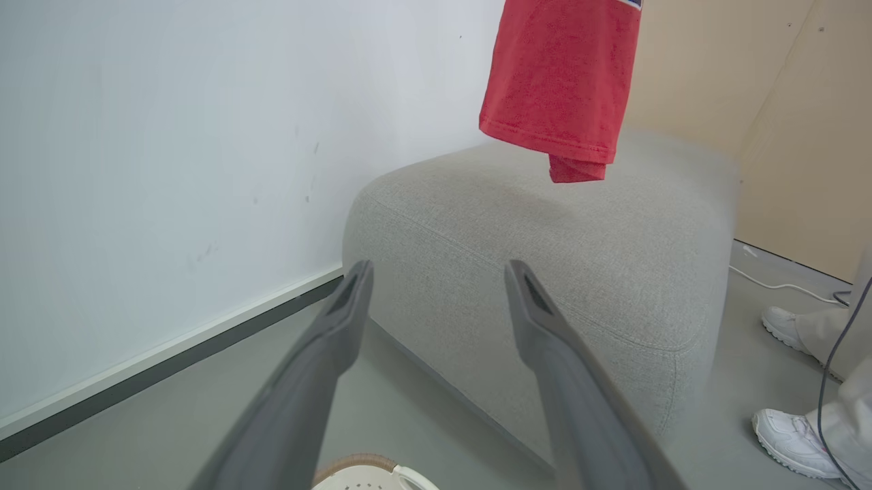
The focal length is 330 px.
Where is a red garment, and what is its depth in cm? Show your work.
Location: (564, 50)
Edges: (491, 68), (626, 97)
Size in pixels = √((626 − 491)² + (97 − 68)²) = 138 px
Physical size ≈ 14.7 cm
Distance from the camera = focal length × physical size / size in pixels = 330 × 14.7 / 138 = 35.2 cm
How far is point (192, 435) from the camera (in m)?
0.49
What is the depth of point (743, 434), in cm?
61.8
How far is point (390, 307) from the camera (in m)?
0.55
